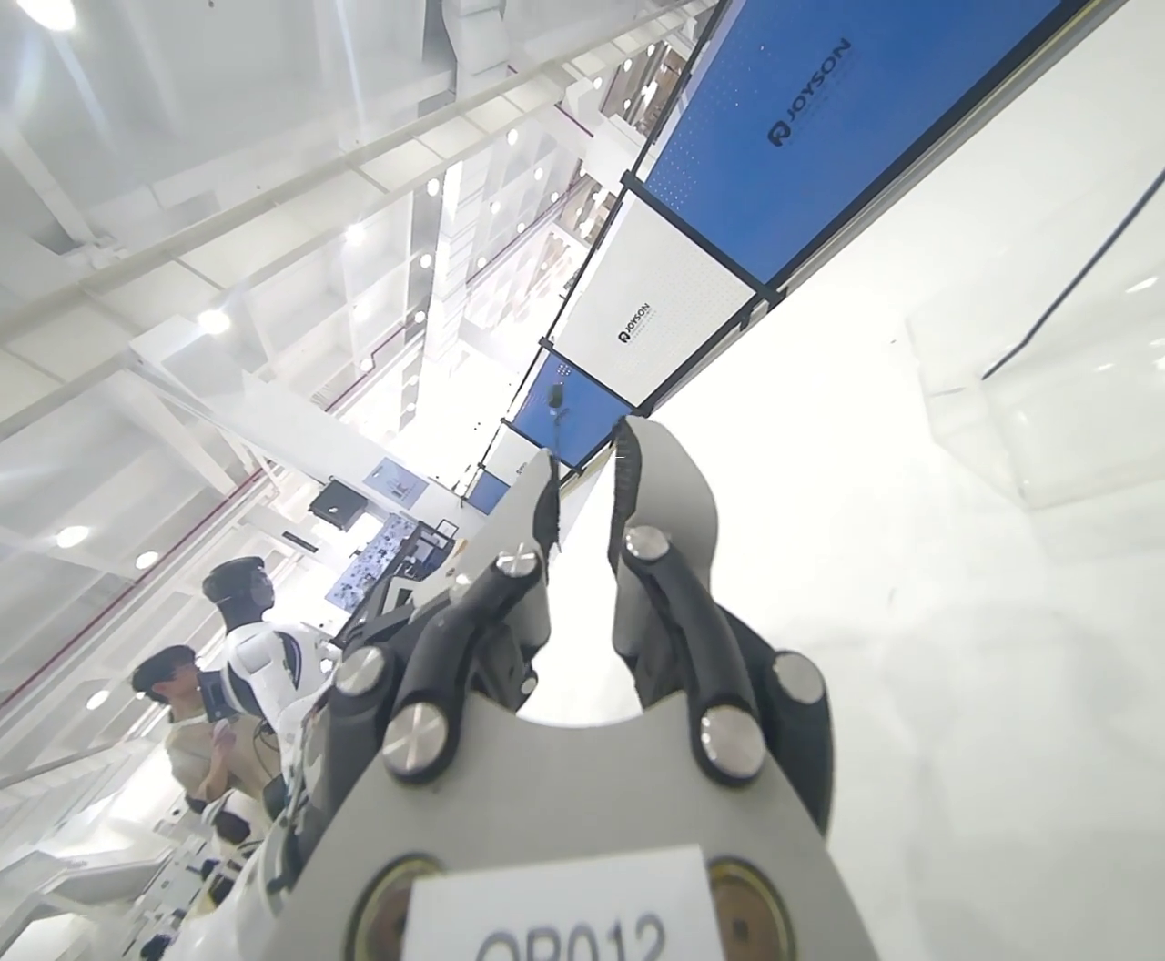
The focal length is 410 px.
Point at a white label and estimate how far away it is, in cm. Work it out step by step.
Position in the image: (644, 905)
Edge pixels: (410, 903), (712, 903)
Size in the image = 712 - 410 = 302 px
Physical size ~ 3.2 cm
Depth = focal length * physical size / size in the image = 410 * 3.2 / 302 = 4.3 cm
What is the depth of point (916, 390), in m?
0.224
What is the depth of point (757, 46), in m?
1.221
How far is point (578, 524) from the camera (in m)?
0.684
